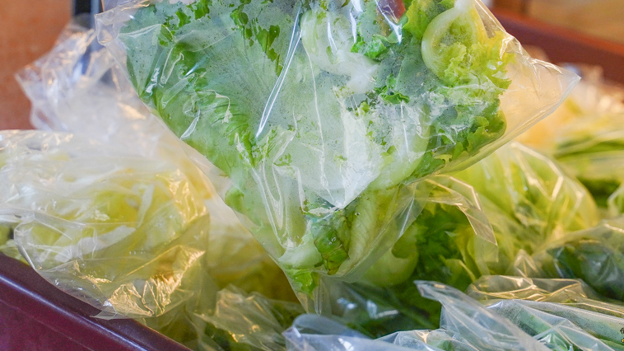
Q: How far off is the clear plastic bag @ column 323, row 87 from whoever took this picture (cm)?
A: Approx. 41.4 cm.
